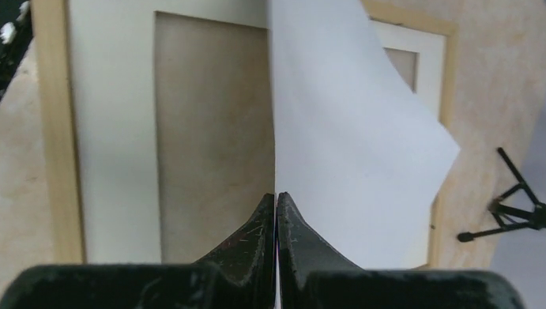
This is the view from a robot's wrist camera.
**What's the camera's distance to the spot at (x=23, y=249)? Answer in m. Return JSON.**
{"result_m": 0.227}

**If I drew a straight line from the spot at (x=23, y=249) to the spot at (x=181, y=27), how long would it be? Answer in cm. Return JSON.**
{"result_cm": 18.7}

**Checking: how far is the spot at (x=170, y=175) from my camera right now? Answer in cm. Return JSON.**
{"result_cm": 27.0}

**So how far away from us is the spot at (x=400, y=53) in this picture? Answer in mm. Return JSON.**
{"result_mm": 390}

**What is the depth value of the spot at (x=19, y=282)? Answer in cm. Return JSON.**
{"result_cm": 3.4}

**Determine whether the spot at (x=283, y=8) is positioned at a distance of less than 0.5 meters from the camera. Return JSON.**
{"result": true}

